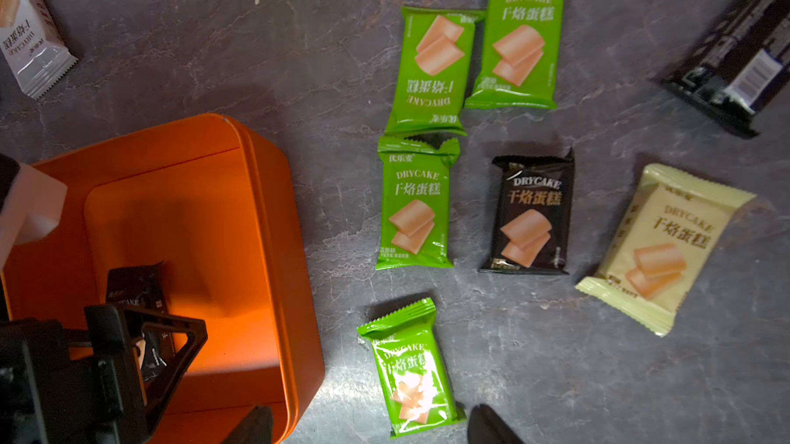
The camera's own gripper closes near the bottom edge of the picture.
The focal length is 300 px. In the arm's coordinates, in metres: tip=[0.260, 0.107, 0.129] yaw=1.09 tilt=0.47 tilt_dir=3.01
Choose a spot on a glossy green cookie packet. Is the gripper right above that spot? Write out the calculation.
Glossy green cookie packet: at (409, 368)
Where the gripper would land: (394, 333)
Gap right in the image ≈ 0.011 m
Gap up in the image ≈ -0.023 m
Image right, in the arm's axes = (cos(yaw), sin(yaw)) = (cos(1.09), sin(1.09)) = (0.462, 0.887)
Image up, in the arm's axes = (-sin(yaw), cos(yaw)) = (-0.887, 0.462)
Move = gap right × image right + gap up × image up = 0.011 × (0.462, 0.887) + (-0.023) × (-0.887, 0.462) = (0.025, -0.001) m
Target = tip + move = (0.260, 0.107) + (0.025, -0.001) = (0.285, 0.106) m
Distance to move = √(0.025² + (-0.001)²) = 0.025 m
Lined up (within 0.02 m)? 0.025 ≥ 0.02, so no
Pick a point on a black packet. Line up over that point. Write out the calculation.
Black packet: at (530, 213)
Where the gripper would land: (394, 333)
Gap right in the image ≈ 0.082 m
Gap up in the image ≈ 0.073 m
Image right, in the arm's axes = (cos(yaw), sin(yaw)) = (cos(1.09), sin(1.09)) = (0.462, 0.887)
Image up, in the arm's axes = (-sin(yaw), cos(yaw)) = (-0.887, 0.462)
Move = gap right × image right + gap up × image up = 0.082 × (0.462, 0.887) + 0.073 × (-0.887, 0.462) = (-0.027, 0.106) m
Target = tip + move = (0.260, 0.107) + (-0.027, 0.106) = (0.233, 0.213) m
Distance to move = √((-0.027)² + 0.106²) = 0.109 m
Already lined up (within 0.02 m)? 0.109 ≥ 0.02, so no
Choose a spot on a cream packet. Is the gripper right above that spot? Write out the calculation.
Cream packet: at (666, 246)
Where the gripper would land: (394, 333)
Gap right in the image ≈ 0.158 m
Gap up in the image ≈ 0.055 m
Image right, in the arm's axes = (cos(yaw), sin(yaw)) = (cos(1.09), sin(1.09)) = (0.462, 0.887)
Image up, in the arm's axes = (-sin(yaw), cos(yaw)) = (-0.887, 0.462)
Move = gap right × image right + gap up × image up = 0.158 × (0.462, 0.887) + 0.055 × (-0.887, 0.462) = (0.024, 0.166) m
Target = tip + move = (0.260, 0.107) + (0.024, 0.166) = (0.284, 0.273) m
Distance to move = √(0.024² + 0.166²) = 0.168 m
Lined up (within 0.02 m)? 0.168 ≥ 0.02, so no
